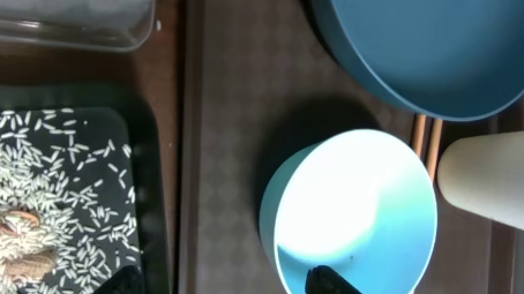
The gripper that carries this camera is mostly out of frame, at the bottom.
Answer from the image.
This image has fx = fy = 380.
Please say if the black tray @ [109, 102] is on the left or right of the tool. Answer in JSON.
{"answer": "left"}
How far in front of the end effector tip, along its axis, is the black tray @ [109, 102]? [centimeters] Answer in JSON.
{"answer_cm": 13.2}
